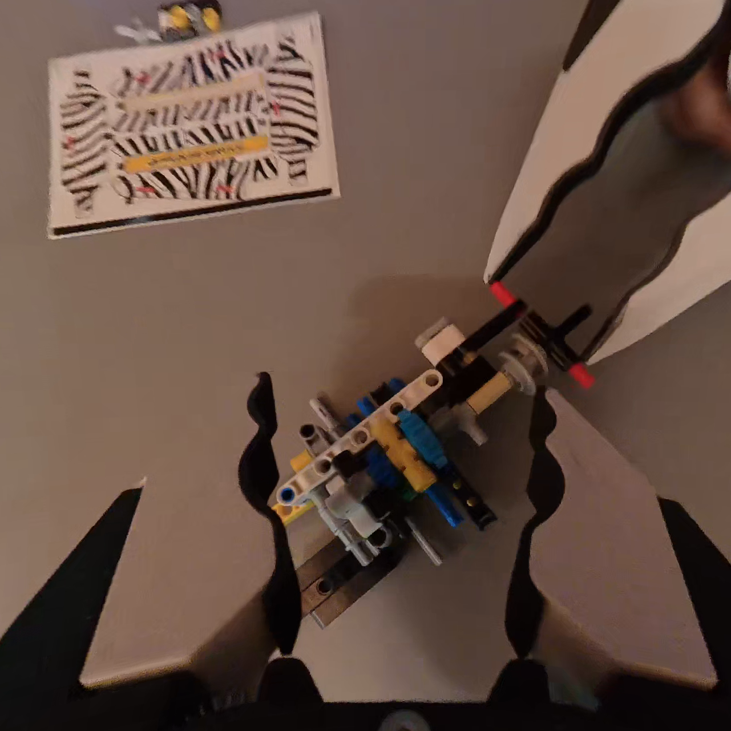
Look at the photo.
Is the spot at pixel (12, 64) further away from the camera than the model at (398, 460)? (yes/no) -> yes
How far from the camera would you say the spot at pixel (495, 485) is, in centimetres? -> about 18.2 cm
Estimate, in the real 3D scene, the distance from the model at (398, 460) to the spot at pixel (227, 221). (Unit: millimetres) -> about 161 mm
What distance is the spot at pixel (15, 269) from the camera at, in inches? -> about 10.0 in
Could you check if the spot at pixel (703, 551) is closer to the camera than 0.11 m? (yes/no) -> yes
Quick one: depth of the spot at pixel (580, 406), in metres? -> about 0.186 m
